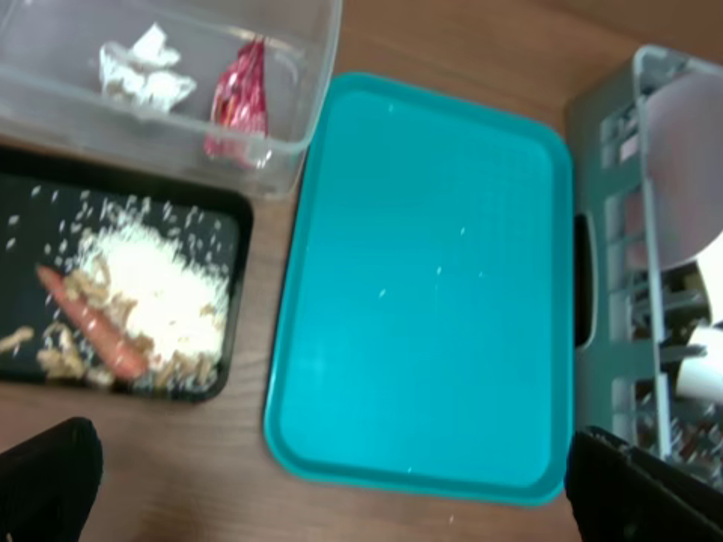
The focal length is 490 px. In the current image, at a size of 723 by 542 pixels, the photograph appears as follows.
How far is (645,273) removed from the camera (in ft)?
1.571

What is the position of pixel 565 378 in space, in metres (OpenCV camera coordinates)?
(0.209, 0.110, 0.511)

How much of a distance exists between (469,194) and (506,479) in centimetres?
29.3

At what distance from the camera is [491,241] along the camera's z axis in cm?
53.7

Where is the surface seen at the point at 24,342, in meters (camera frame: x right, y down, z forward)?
(-0.277, 0.059, 0.385)

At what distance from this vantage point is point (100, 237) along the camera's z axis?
0.423 meters

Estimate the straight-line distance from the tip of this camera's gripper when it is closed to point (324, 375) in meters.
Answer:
0.361

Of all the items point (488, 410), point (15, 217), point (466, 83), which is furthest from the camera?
point (466, 83)

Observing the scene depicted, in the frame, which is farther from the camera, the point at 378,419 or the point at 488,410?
the point at 488,410

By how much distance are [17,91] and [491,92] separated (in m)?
0.491

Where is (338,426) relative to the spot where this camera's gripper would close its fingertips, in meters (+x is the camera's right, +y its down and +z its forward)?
(-0.015, 0.107, 0.346)

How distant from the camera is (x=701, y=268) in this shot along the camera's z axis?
0.466 meters

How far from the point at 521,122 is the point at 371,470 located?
416 millimetres

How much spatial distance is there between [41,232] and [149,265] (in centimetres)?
9.6

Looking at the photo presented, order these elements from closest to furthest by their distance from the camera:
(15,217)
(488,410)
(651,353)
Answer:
(15,217)
(651,353)
(488,410)

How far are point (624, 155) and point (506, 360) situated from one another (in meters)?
0.248

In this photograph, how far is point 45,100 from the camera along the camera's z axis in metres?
0.388

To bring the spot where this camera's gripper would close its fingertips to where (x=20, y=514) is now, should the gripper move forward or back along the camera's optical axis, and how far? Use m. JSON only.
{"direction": "back", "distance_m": 0.025}

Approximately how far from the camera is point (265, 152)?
0.398 meters

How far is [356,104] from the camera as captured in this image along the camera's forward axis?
1.754 feet

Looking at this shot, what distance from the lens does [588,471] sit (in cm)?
9.0

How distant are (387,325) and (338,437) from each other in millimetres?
114

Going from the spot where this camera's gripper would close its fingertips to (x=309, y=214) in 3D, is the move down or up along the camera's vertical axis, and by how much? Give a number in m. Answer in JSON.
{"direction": "up", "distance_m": 0.090}

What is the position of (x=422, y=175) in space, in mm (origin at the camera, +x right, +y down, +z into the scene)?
(65, -103, 534)

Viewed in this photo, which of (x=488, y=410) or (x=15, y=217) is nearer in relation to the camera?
(x=15, y=217)

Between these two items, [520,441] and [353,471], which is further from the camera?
[520,441]

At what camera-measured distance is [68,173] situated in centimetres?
42.2
